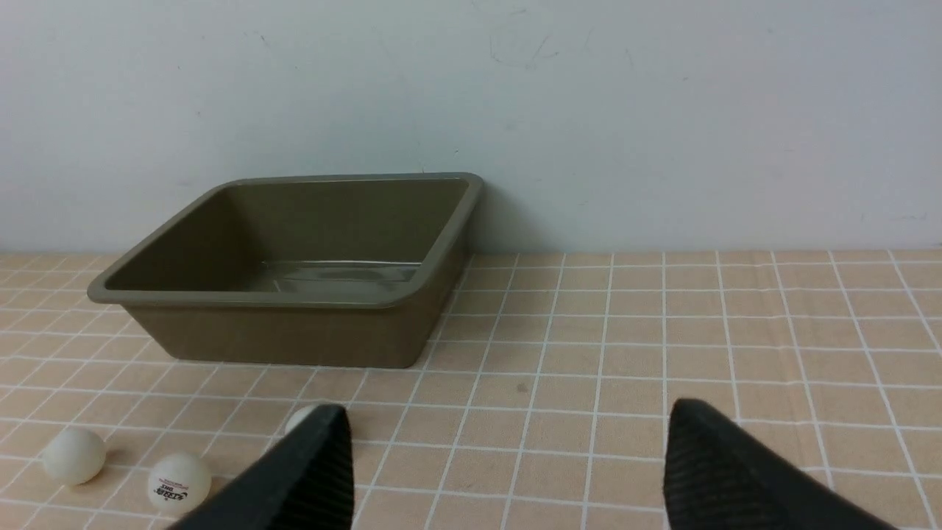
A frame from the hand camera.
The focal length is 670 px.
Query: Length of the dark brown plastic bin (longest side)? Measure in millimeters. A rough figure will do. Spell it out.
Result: Three hundred fifteen millimetres
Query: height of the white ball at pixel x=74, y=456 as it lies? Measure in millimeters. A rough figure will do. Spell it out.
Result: Thirty-four millimetres
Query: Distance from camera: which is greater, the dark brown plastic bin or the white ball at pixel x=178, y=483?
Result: The dark brown plastic bin
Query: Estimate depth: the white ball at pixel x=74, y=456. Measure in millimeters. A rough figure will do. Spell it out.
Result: Four hundred ninety-one millimetres
